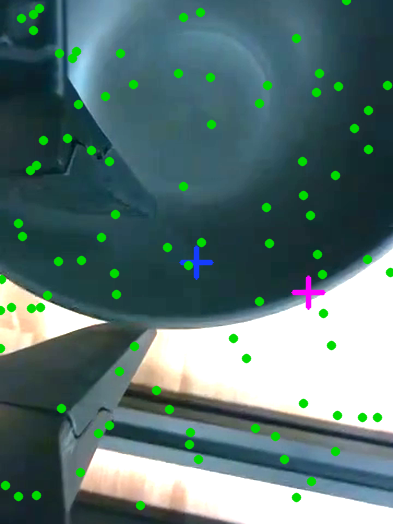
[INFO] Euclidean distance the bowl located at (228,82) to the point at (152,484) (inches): 7
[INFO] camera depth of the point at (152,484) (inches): 6
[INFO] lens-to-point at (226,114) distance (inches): 6
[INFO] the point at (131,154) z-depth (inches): 6
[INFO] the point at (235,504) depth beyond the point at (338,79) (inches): 1
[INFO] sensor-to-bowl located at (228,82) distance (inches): 6
